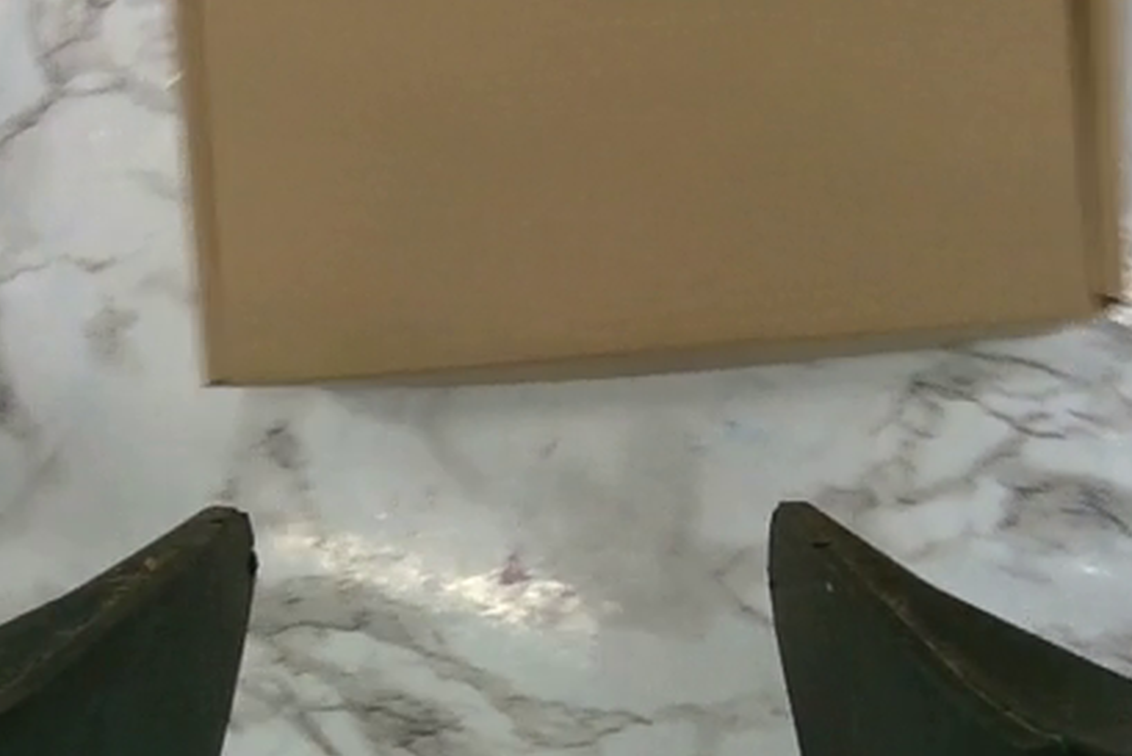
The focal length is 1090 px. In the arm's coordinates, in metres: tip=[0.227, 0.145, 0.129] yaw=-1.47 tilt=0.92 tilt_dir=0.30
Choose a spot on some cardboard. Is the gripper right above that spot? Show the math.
Cardboard: at (784, 103)
Going straight down, the gripper lands at: (647, 476)
Offset right in the picture: about 0.036 m
Offset up in the picture: about 0.071 m
Picture right, in the arm's axes = (cos(yaw), sin(yaw)) = (cos(-1.47), sin(-1.47)) = (0.101, -0.995)
Picture up, in the arm's axes = (-sin(yaw), cos(yaw)) = (0.995, 0.101)
Move = offset right * picture right + offset up * picture up = 0.036 * (0.101, -0.995) + 0.071 * (0.995, 0.101) = (0.074, -0.029) m
New position = tip + move = (0.227, 0.145) + (0.074, -0.029) = (0.301, 0.116) m
Distance to move = sqrt(0.074^2 + (-0.029)^2) = 0.079 m
Lined up (within 0.02 m)? 0.079 >= 0.02, so no
